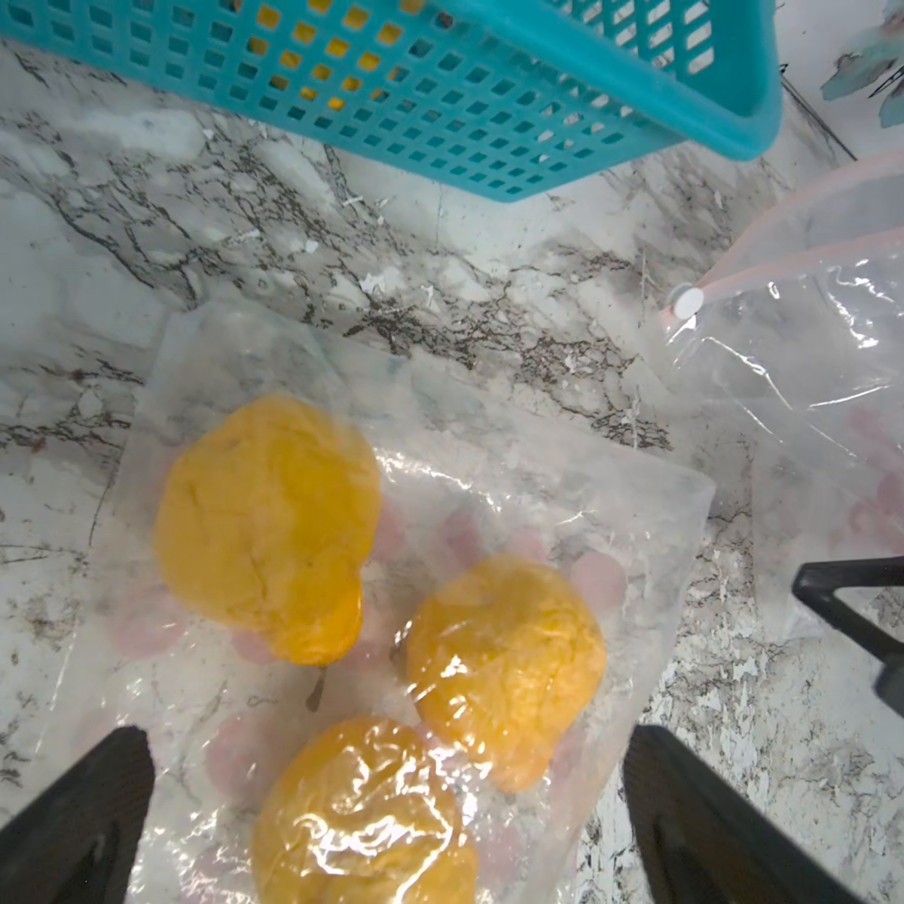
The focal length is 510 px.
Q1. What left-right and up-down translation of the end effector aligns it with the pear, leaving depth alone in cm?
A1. left 0.4, down 7.4

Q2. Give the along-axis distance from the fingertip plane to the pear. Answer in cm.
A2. 3.1

